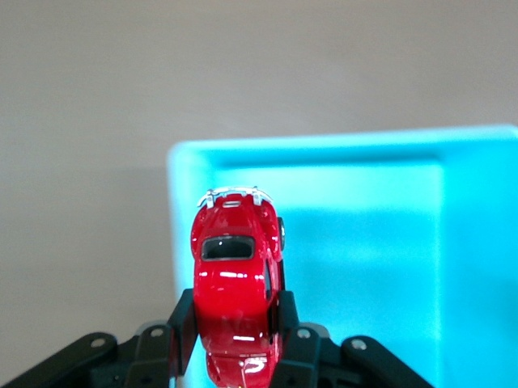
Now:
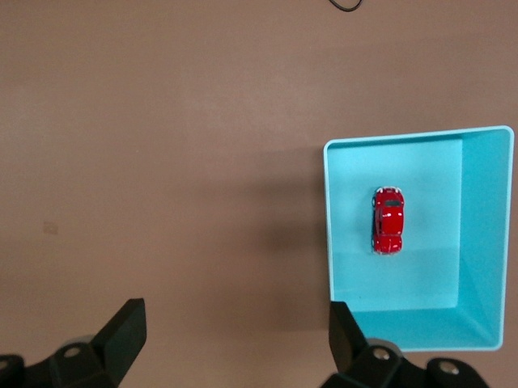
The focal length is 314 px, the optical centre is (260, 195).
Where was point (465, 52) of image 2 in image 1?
[435, 22]
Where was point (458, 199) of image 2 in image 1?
[434, 257]
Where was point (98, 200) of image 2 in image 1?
out of view
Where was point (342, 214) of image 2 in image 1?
hidden
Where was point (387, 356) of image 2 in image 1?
on the gripper
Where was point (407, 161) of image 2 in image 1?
[348, 192]
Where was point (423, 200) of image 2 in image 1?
[376, 258]
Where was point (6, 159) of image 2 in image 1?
out of view
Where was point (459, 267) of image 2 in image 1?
[440, 374]
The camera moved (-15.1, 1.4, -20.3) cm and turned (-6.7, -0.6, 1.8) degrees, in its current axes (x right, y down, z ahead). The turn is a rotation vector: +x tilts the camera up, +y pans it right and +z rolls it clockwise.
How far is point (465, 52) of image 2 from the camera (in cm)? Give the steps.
In image 1: (435, 22)
Lens distortion: small
With the camera's turn undone = (435, 22) rotated by (6.7, 0.6, -1.8) degrees = (447, -37)
Disparity in y = -37 - 52 = -89 px
Pixels from centre = -37 - 195 = -232 px
Depth = (focal length * move down - pixels from centre * move ahead) / disparity = (314 * 1.4 - (-232) * (-20.3)) / (-89) = (439.6 - 4709.6) / (-89) = -4270 / (-89) = 48.0 cm
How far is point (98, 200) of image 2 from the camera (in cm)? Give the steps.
In image 1: out of view, so can't triangulate
Depth: about 56.8 cm
